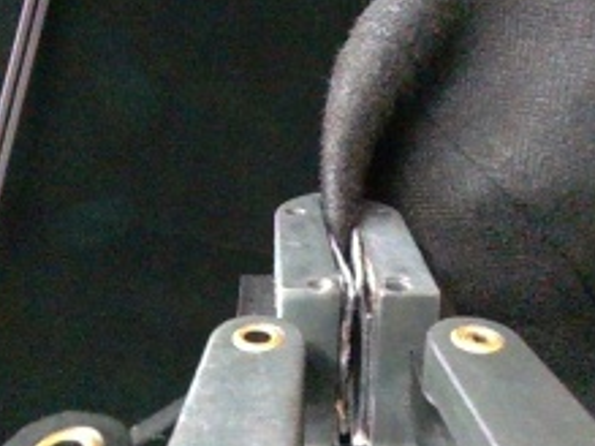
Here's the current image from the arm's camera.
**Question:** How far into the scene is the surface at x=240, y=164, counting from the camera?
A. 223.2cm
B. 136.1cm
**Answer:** B.

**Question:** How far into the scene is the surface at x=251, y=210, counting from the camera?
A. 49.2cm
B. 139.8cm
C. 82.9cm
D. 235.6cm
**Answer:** B.

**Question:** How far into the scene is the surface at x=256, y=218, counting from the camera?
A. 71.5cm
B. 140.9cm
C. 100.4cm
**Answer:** B.

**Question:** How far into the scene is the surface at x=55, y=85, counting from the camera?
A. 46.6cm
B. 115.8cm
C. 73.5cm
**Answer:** B.

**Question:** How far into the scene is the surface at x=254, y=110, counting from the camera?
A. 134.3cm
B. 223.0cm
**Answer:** A.

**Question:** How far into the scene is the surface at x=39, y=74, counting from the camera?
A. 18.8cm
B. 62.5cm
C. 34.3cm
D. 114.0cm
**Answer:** D.

